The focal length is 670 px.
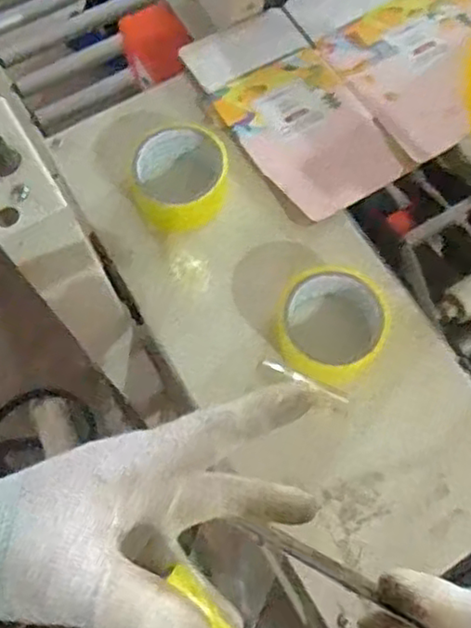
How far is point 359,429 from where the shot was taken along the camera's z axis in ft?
1.879

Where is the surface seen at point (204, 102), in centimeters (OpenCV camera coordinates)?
(-3.1, -21.5, 67.1)

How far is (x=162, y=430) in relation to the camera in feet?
0.956

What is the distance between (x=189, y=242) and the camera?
2.023 ft

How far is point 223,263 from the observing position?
61.5cm

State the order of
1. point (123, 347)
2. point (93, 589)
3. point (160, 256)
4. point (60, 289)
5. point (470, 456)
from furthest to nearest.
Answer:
point (123, 347) → point (160, 256) → point (470, 456) → point (60, 289) → point (93, 589)

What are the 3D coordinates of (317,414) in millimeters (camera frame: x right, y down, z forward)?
(70, 85, 571)

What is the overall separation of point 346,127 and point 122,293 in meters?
0.279

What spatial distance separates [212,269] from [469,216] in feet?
0.815

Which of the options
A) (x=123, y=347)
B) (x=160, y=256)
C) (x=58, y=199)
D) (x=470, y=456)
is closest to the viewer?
(x=58, y=199)

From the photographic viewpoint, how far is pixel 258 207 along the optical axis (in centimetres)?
63.6

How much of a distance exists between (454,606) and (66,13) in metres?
1.111

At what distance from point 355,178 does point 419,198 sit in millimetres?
65

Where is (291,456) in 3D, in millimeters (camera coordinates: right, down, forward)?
(46, 118, 560)

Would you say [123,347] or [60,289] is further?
[123,347]

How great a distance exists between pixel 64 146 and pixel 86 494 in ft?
1.573

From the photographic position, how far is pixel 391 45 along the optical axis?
2.286ft

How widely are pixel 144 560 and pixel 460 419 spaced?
349 millimetres

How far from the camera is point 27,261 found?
0.458m

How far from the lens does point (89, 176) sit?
651mm

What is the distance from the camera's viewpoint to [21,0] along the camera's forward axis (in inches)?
44.10

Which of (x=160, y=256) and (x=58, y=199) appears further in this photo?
(x=160, y=256)

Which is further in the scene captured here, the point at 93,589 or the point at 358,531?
the point at 358,531
